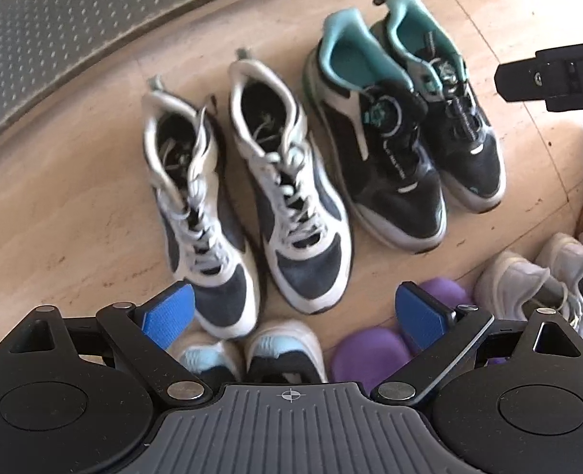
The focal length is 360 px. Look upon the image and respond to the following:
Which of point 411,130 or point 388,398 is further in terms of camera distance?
point 411,130

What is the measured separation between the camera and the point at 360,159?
13.29 inches

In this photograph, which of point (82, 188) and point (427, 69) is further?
point (82, 188)

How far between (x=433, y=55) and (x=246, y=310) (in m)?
0.312

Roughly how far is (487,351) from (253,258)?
284mm

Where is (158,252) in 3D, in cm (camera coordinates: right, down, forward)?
(-15.1, 2.0, 38.8)

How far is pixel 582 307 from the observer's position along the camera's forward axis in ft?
0.962

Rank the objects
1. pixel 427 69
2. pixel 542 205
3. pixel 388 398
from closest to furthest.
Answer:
pixel 388 398 < pixel 427 69 < pixel 542 205

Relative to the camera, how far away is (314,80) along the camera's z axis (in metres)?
0.337

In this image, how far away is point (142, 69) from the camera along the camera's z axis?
0.393 meters

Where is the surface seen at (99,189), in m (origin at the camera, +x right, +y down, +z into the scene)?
(-0.236, -0.054, 0.391)

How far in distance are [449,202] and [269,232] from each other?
8.22 inches

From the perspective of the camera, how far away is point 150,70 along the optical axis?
15.48 inches

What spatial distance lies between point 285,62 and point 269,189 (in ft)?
0.599

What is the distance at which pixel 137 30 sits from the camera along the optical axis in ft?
1.126

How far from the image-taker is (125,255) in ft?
1.276

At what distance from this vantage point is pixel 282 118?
1.045ft

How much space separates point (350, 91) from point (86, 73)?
12.69 inches

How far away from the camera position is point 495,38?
0.383m

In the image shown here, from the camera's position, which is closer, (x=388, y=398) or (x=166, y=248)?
(x=388, y=398)

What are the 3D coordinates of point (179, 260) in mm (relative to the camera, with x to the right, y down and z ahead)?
(-109, 24, 335)

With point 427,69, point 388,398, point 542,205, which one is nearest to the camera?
point 388,398

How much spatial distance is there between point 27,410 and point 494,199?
1.298 ft
